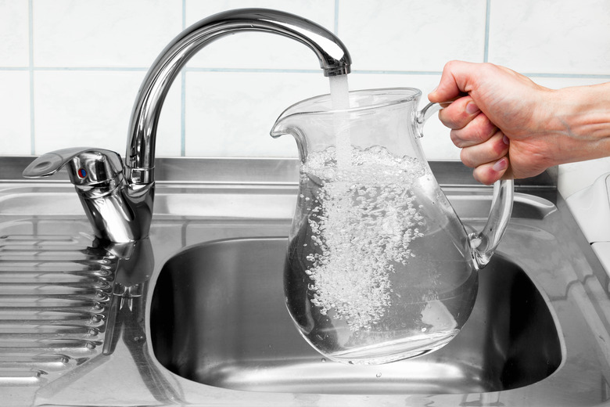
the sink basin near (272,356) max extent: 0.39 m
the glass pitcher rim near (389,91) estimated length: 0.10 m
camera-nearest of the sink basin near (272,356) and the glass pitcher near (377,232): the glass pitcher
